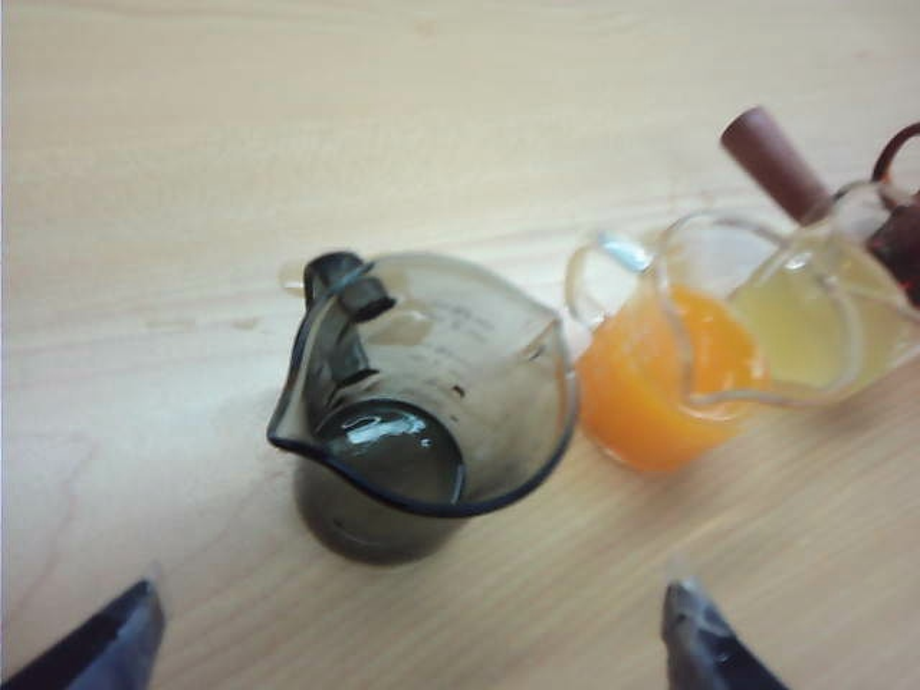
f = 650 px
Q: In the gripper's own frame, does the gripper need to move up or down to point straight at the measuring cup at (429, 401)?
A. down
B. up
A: A
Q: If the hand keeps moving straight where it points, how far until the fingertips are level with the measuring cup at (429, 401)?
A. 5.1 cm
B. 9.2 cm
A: B
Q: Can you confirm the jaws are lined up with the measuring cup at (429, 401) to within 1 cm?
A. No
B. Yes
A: A
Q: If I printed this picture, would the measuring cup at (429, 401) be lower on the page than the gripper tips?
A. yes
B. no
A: B
